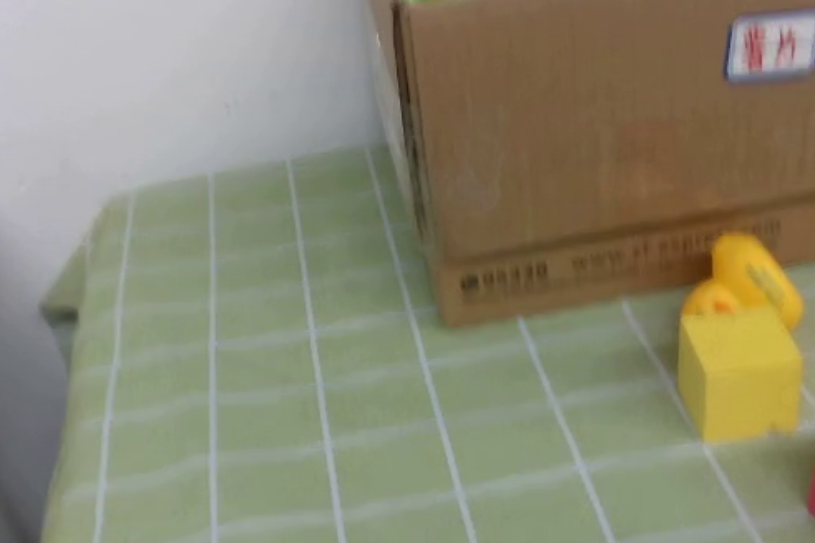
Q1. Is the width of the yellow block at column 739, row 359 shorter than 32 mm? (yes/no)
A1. No.

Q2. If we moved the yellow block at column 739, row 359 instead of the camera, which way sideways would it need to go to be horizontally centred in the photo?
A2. Left.

